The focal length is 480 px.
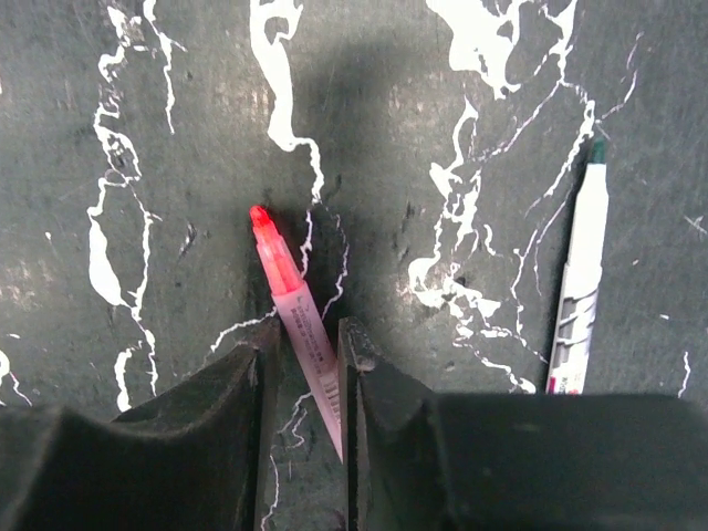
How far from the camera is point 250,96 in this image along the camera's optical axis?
0.131 metres

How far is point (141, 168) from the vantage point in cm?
13.5

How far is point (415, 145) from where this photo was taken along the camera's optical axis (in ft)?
0.447

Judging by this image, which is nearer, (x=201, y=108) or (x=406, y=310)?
(x=201, y=108)

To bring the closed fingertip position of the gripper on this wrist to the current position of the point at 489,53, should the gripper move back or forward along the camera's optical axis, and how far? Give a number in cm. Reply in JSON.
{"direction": "back", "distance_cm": 1.9}

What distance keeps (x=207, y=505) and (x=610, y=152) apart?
13.5 centimetres

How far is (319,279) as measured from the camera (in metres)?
0.147

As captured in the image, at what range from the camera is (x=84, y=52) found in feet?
0.412

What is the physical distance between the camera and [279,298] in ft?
0.458

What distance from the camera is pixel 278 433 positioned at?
0.537 ft

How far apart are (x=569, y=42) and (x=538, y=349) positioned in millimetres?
90

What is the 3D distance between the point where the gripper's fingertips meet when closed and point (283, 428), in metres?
0.041

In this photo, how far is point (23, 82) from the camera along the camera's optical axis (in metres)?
0.127

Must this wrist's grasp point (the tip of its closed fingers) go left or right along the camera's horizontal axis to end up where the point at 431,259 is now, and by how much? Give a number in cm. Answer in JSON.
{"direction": "right", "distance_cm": 3.8}

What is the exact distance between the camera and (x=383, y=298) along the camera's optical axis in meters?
0.150

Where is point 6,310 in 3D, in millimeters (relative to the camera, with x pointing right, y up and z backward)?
(-111, -14, -147)

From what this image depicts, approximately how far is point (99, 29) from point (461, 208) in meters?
0.111

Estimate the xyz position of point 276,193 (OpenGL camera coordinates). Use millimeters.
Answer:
(-23, 21, -139)

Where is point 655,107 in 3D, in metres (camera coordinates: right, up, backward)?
(0.083, 0.043, -0.136)

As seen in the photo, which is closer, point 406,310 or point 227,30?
point 227,30

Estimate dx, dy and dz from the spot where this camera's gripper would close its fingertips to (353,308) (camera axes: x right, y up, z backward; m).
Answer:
(0.015, 0.006, -0.002)

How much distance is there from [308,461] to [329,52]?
132 mm

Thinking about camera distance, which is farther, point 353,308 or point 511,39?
point 353,308

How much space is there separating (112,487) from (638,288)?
0.155 m

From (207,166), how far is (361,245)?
1.97 inches
